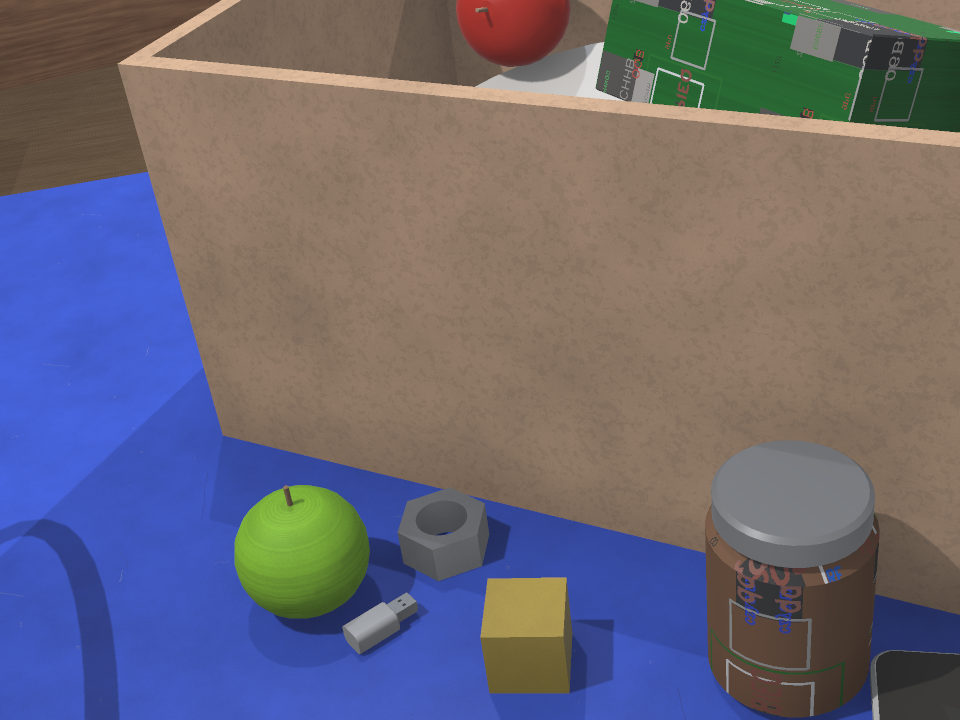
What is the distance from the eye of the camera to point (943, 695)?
527 mm

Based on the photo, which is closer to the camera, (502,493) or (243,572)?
(243,572)

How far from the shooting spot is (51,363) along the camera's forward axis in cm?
82.2

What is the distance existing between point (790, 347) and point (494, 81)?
0.328m

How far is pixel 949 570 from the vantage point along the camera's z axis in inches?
22.04

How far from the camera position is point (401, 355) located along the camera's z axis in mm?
638

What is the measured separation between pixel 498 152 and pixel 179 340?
0.351m

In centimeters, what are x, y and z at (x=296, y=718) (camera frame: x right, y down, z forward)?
(-7.8, 15.3, 56.5)

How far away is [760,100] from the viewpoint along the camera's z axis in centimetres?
57.2

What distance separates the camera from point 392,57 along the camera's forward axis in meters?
0.810

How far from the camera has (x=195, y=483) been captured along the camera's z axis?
2.318 ft

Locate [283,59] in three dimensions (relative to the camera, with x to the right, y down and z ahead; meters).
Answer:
(-0.106, -0.161, 0.711)

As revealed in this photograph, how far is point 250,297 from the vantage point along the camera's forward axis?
664mm

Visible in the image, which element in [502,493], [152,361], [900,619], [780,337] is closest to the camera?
[780,337]

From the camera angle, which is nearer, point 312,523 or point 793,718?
point 793,718

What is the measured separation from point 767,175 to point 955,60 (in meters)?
0.128

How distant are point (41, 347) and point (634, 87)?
425 mm
